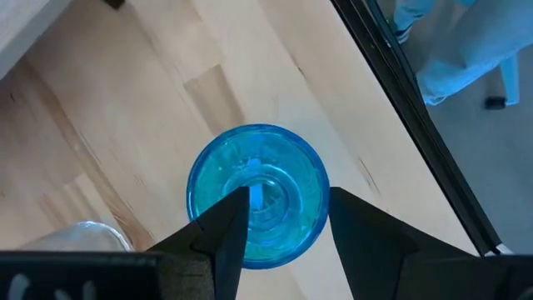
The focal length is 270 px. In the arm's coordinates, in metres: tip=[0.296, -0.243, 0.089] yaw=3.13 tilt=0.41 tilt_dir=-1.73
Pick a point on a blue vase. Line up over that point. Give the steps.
Blue vase: at (276, 218)
Going straight down, the gripper lands at: (287, 194)
Gap right in the image ~ -0.006 m
Gap up in the image ~ -0.011 m
Image right, in the arm's axes = (cos(yaw), sin(yaw)) = (cos(3.13), sin(3.13)) = (-1.000, 0.012)
Image up, in the arm's axes = (-sin(yaw), cos(yaw)) = (-0.012, -1.000)
Move = gap right * image right + gap up * image up = -0.006 * (-1.000, 0.012) + (-0.011) * (-0.012, -1.000) = (0.006, 0.011) m
Target = tip + move = (0.296, -0.243) + (0.006, 0.011) = (0.302, -0.232) m
Length of the move = sqrt(0.006**2 + 0.011**2) = 0.013 m
Already lined up (within 0.02 m)? 0.013 < 0.02, so yes
